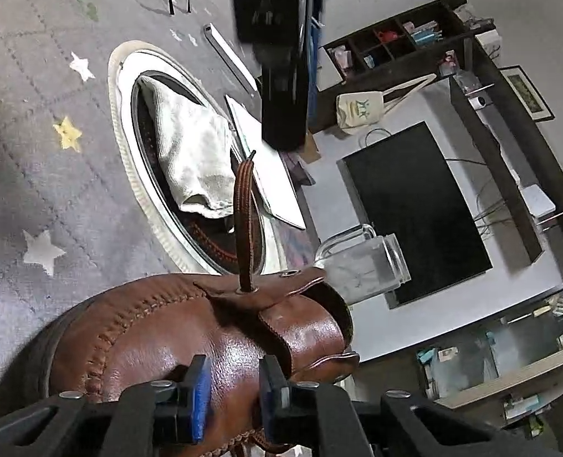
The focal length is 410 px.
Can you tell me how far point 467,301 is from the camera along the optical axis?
2.192 meters

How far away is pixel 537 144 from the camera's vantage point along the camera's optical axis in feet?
6.679

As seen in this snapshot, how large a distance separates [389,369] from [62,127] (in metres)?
2.157

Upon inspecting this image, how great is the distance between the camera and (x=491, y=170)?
7.580 feet

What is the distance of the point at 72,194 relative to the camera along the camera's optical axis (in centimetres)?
19.7

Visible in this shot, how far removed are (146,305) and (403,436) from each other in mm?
119

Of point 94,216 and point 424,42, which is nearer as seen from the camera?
point 94,216

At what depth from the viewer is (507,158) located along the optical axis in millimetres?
2241

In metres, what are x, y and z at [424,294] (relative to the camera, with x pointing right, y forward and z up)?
(0.839, 2.291, -0.371)

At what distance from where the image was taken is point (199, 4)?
677 millimetres

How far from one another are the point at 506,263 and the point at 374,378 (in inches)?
39.86

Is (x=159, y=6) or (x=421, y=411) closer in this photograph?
(x=421, y=411)

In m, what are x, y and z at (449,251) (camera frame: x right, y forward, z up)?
(0.984, 2.287, -0.117)

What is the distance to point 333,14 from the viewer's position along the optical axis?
2.408m

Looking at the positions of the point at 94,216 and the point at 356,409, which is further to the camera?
the point at 94,216

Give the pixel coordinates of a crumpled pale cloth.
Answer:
(193, 145)

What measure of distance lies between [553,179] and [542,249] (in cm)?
41.3

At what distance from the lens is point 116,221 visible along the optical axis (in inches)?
8.87

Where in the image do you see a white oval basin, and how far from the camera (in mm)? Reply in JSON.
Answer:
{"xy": [127, 157], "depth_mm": 262}
